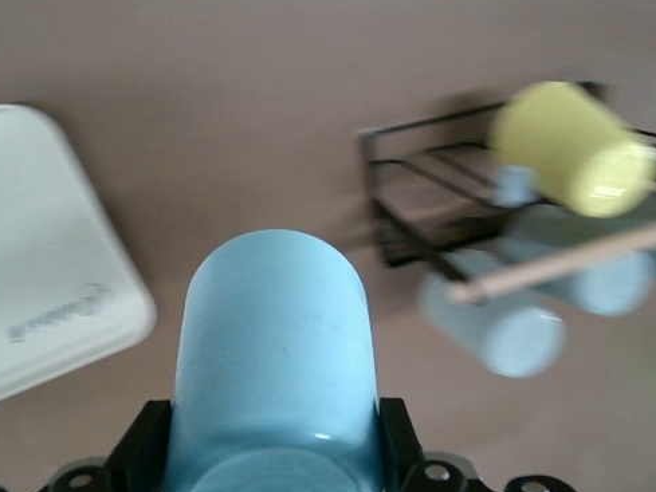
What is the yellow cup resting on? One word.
Rack
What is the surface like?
It is a plain, smooth brownish-grey surface.
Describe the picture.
A black gripper is at a light blue cup, with a white object with rounded corners on the left and a dark wire rack holding yellow and blue cups on the right.
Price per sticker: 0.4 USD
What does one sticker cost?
0.4 USD
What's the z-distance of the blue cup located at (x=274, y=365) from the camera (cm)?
13.3 centimetres
